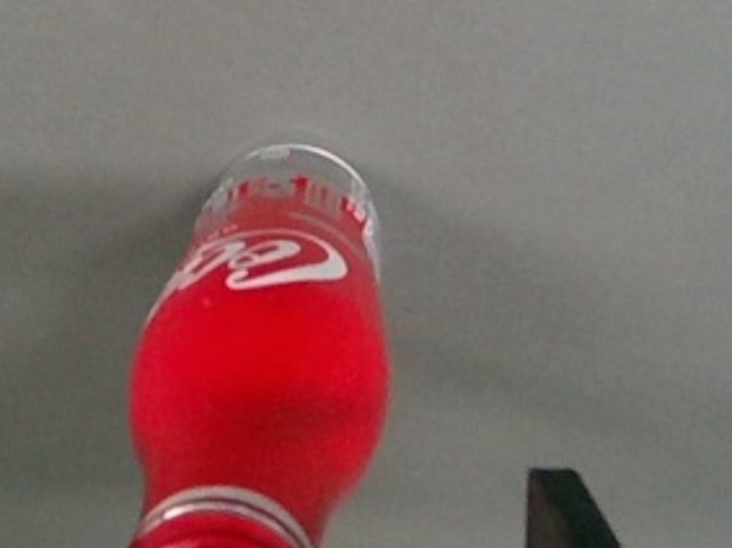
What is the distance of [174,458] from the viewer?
152 millimetres

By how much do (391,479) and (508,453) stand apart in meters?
0.038

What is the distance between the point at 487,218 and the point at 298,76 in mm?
72

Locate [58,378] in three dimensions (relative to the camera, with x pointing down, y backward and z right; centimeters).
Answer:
(3.3, -31.8, -9.9)

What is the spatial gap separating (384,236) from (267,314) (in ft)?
0.441

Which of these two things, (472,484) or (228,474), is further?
(472,484)

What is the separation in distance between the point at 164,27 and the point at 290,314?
0.139 metres

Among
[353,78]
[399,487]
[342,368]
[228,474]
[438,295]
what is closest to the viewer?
[228,474]

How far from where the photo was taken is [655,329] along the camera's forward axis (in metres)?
0.320

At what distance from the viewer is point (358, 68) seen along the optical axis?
11.35 inches

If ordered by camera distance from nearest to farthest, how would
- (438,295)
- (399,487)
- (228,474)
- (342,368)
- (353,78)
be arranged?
1. (228,474)
2. (342,368)
3. (353,78)
4. (438,295)
5. (399,487)

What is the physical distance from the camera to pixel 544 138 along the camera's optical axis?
298 millimetres

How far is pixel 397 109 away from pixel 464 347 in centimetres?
7.9

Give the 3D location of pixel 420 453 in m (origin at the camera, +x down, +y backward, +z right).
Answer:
(0.057, -0.332, 0.017)

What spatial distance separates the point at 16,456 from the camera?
0.327m

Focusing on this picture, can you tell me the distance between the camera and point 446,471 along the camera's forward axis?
13.16 inches

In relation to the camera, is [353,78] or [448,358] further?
[448,358]

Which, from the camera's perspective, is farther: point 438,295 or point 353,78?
point 438,295

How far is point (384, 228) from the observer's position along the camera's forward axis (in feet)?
1.001

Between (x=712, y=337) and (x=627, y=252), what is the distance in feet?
0.130

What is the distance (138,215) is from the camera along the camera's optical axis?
0.987 feet

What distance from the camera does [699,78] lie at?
29.4cm

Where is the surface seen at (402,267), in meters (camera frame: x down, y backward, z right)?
(-0.003, -0.310, 0.011)
